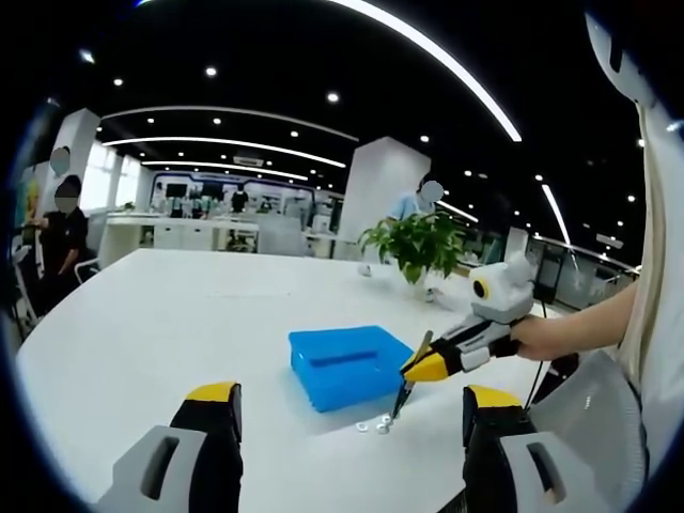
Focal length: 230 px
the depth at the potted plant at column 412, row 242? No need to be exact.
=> About 72 cm.
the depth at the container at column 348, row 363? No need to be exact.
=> About 35 cm.
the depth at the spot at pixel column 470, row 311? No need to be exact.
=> About 79 cm.
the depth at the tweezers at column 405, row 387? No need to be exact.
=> About 24 cm.
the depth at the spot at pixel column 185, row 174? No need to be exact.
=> About 377 cm.
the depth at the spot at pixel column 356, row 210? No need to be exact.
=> About 338 cm.
